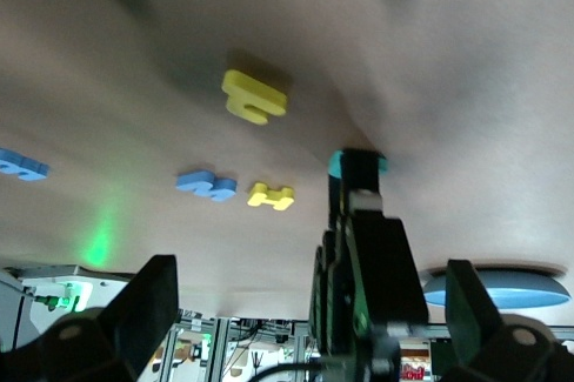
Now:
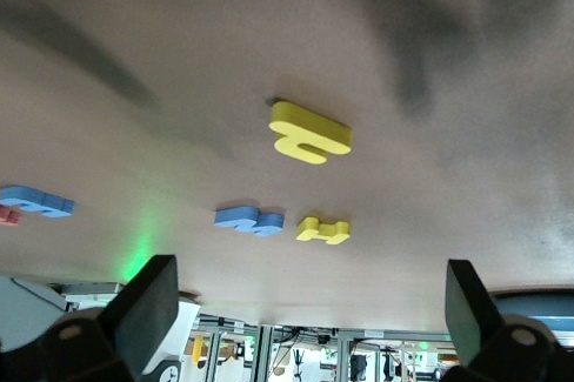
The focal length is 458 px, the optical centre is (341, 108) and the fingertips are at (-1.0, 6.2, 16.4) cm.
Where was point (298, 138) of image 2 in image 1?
[244, 99]
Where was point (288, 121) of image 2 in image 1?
[236, 84]
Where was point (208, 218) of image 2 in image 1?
[170, 182]
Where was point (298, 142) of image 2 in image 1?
[244, 103]
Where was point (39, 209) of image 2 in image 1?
[16, 171]
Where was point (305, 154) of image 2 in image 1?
[250, 115]
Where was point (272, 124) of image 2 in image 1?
[223, 86]
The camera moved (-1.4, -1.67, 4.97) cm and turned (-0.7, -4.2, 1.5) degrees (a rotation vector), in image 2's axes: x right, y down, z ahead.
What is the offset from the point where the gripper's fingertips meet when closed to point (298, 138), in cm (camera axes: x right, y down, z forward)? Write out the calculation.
Same point in image 1: (244, 99)
Lens distortion: small
Without the rotation = (244, 99) rotated by (0.7, 4.2, -1.5) degrees = (278, 96)
Parallax in y = 96 - 138 = -42 px
Pixels from centre = 96 - 108 = -12 px
Depth = (focal length · move down - pixels from centre · move ahead) / parallax = (458 · (-1.67) - (-12) · 4.97) / (-42) = (-764.86 - (-59.64)) / (-42) = -705.22 / (-42) = 16.8 cm
Right of the camera = (x - centre x) · depth / focal length = (298 - 341) · 16.8 / 458 = -1.6 cm
Down from the camera = (y - centre y) · depth / focal length = (138 - 108) · 16.8 / 458 = 1.1 cm
Offset = (right, down, depth) - fingertips = (-1.6, 1.1, 16.8) - (-1.0, 6.2, 16.4) = (-0.6, -5.1, 0.4) cm
If I closed now, would that point be between the fingertips? no
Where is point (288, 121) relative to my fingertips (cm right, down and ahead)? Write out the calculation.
Same point in image 1: (236, 84)
Lens distortion: small
Without the rotation = (236, 84) rotated by (0.7, 4.2, -1.5) degrees = (270, 81)
Parallax in y = 81 - 121 = -40 px
Pixels from centre = 81 - 108 = -27 px
Depth = (focal length · move down - pixels from centre · move ahead) / parallax = (458 · (-1.67) - (-27) · 4.97) / (-40) = (-764.86 - (-134.19)) / (-40) = -630.67 / (-40) = 15.8 cm
Right of the camera = (x - centre x) · depth / focal length = (288 - 341) · 15.8 / 458 = -1.8 cm
Down from the camera = (y - centre y) · depth / focal length = (121 - 108) · 15.8 / 458 = 0.4 cm
Offset = (right, down, depth) - fingertips = (-1.8, 0.4, 15.8) - (-1.0, 6.2, 16.4) = (-0.8, -5.8, -0.6) cm
If I closed now, would that point be between the fingertips? no
